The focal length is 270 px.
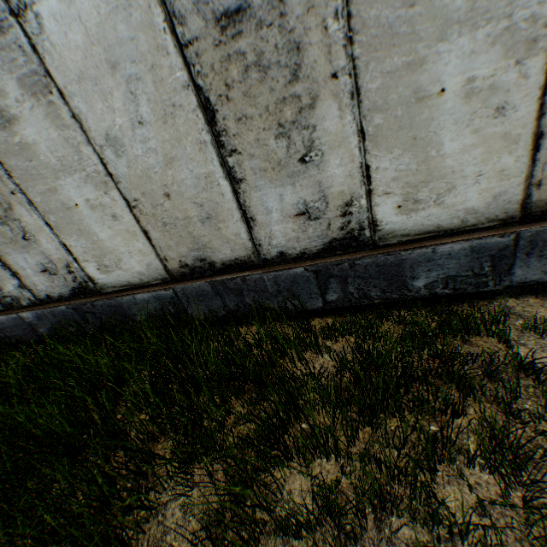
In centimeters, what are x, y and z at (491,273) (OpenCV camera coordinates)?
(215, 0, 269)

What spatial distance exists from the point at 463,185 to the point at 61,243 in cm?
448

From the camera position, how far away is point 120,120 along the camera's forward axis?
2512 millimetres

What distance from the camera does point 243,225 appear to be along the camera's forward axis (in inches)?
114

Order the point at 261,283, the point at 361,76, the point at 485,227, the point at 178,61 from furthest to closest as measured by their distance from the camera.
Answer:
the point at 261,283 → the point at 485,227 → the point at 178,61 → the point at 361,76

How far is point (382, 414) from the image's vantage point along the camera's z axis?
7.41ft

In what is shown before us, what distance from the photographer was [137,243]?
3.28m

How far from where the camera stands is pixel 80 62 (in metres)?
2.31

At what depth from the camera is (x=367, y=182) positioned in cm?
245

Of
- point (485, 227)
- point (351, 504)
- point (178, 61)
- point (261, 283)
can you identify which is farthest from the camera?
point (261, 283)

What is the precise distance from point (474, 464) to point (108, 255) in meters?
4.08

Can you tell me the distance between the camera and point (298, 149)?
2396 mm

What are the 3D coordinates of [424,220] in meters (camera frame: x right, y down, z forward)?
(1.40, -0.50, 2.55)

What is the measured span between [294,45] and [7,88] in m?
2.67

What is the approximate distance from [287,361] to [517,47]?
311cm

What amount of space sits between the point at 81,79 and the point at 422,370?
3.82 meters

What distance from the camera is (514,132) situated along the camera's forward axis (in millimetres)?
2068

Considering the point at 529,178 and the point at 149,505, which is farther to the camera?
the point at 529,178

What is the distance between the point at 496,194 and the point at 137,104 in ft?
10.5

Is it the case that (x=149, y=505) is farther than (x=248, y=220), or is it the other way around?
(x=248, y=220)

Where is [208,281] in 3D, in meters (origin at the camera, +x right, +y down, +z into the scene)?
(-0.79, 0.10, 3.37)

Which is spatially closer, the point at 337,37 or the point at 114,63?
the point at 337,37

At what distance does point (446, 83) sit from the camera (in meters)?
1.98
